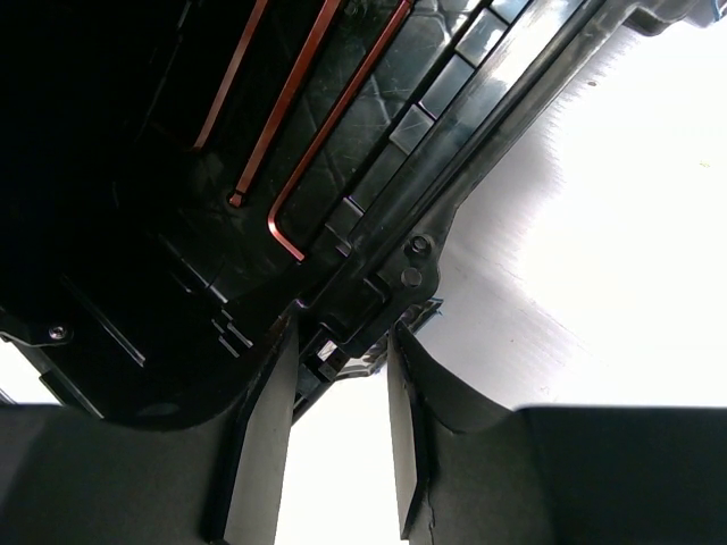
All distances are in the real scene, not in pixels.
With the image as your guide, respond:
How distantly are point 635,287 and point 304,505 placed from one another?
0.266 m

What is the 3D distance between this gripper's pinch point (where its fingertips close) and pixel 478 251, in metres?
0.105

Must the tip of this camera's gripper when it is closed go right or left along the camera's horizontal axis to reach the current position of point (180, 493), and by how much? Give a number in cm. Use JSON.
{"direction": "left", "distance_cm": 1.8}

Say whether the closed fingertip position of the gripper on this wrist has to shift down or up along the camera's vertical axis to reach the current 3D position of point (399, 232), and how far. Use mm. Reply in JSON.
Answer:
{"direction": "up", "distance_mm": 29}

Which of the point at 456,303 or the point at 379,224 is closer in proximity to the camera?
the point at 379,224

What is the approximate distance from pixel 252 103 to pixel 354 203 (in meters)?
0.085

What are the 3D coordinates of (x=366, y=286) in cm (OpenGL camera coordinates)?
(0.1, -0.2, -12.6)

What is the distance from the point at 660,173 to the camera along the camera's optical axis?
0.187 meters

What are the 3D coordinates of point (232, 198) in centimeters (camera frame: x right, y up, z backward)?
(-7.9, 4.9, -26.7)

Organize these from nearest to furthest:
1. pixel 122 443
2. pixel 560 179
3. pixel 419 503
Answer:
pixel 122 443, pixel 419 503, pixel 560 179

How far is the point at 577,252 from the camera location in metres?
0.208

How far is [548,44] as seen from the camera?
0.095m

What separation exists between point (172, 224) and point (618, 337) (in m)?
0.269

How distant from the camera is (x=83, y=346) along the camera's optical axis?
0.747 feet

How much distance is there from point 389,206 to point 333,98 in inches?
5.46

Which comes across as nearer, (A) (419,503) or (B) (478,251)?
(A) (419,503)

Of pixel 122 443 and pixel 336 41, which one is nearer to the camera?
pixel 122 443

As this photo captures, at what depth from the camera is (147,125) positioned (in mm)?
271

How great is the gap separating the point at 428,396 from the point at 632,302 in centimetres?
16.6

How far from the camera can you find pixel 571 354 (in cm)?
22.3

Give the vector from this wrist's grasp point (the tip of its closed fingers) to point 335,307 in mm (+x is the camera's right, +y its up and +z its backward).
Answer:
(-2, 8, 16)

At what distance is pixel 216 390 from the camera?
0.284 feet

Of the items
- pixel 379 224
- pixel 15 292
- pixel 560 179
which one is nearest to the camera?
pixel 379 224

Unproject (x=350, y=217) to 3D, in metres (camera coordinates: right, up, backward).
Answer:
(-0.007, 0.033, -0.236)

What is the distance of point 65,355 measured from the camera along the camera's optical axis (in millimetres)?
219

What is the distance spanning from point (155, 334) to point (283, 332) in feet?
0.518

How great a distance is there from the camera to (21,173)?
9.01 inches
